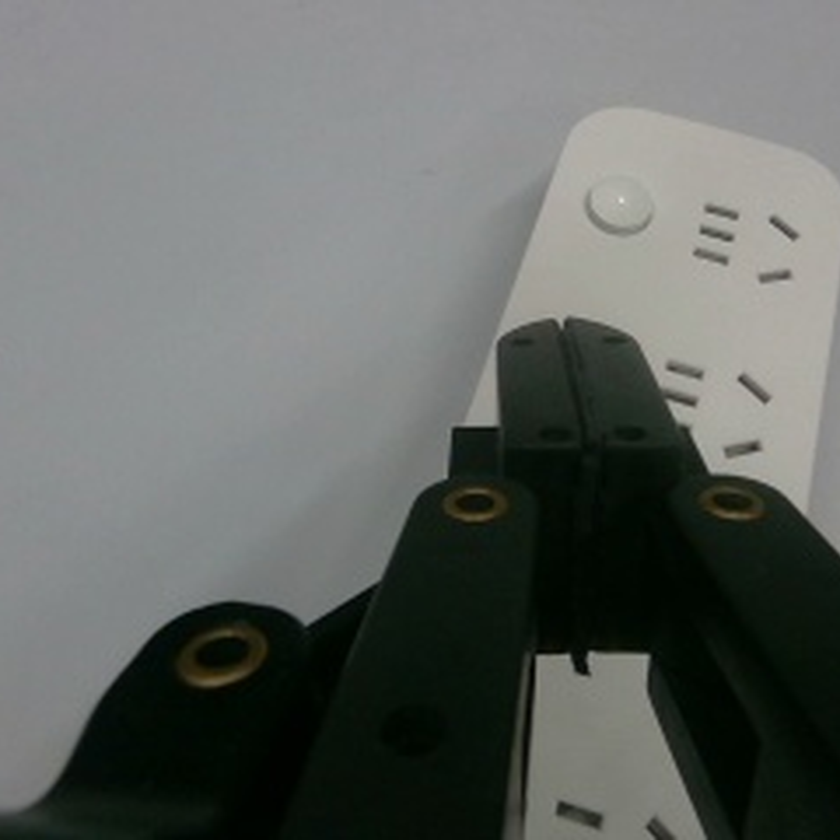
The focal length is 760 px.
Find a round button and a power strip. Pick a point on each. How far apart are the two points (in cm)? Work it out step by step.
Round button: at (617, 204), depth ≈ 17.0 cm
Power strip: at (743, 299), depth ≈ 16.4 cm
Offset across the image ≈ 3.4 cm
Depth offset = 17.0 - 16.4 = 0.6 cm
Straight-line distance = √(offset across the image² + depth offset²) = √(3.4² + 0.6²) = 3.5 cm
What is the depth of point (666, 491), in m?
0.08
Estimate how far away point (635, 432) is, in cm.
8.5
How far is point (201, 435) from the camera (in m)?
0.18
